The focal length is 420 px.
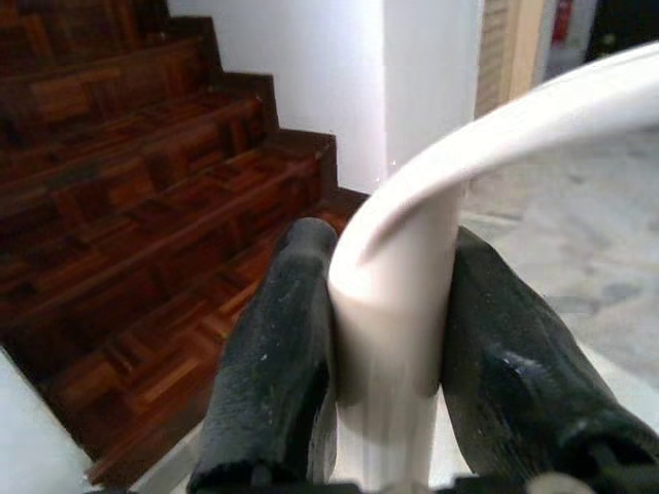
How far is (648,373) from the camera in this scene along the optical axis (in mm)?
891

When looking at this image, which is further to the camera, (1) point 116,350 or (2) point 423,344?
(1) point 116,350

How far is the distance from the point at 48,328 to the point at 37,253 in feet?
0.658

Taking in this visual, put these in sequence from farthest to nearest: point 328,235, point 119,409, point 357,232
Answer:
point 119,409 > point 328,235 > point 357,232

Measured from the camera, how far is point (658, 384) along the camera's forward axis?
86.9 cm

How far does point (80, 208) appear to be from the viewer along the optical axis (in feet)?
3.160

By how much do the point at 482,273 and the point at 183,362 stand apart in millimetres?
868

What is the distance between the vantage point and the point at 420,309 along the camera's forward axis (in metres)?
0.064

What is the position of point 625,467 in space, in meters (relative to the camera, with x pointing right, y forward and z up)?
(0.046, 0.064, -0.035)

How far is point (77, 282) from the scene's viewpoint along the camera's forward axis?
831 millimetres

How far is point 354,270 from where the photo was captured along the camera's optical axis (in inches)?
2.44

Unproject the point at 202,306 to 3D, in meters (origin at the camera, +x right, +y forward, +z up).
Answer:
(-0.299, 0.948, -0.148)

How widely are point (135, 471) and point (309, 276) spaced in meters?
0.879

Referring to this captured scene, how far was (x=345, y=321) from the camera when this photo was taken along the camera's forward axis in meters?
0.067

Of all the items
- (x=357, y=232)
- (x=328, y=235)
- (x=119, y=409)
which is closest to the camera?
(x=357, y=232)

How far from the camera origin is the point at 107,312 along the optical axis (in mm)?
870

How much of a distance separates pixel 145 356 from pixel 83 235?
33.4cm

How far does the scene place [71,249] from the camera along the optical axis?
0.914 metres

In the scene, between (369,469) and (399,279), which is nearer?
(399,279)

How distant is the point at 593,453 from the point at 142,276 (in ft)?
3.116

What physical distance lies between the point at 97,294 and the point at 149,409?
10.19 inches

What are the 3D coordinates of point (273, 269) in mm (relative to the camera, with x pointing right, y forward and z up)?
(-10, 72, -5)
